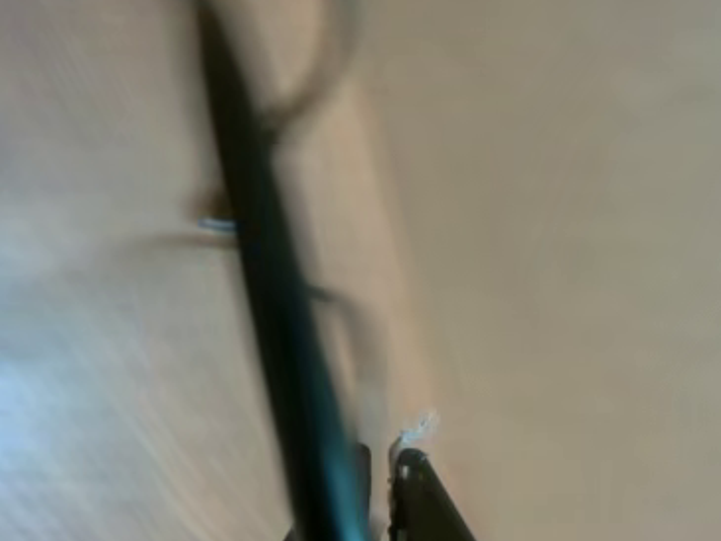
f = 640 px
Is point column 609, row 382 farther from the camera than point column 587, row 231? True or false? True
Need depth of point column 589, row 89 from the camera. [inches] Approx. 9.8 in
Of point column 704, row 532 and point column 684, row 387, which sits deeper in the scene? Point column 704, row 532
In this picture, how far from the camera is point column 498, row 121? [inches] Approx. 10.9 in
Calculate the distance from point column 589, row 89 to point column 587, row 231. [inches] Approx. 2.7 in
Estimate depth: point column 652, row 407. [inches] Approx. 13.1 in
How much is the distance from point column 609, row 382 to point column 498, row 121? [inches] Approx. 6.2 in
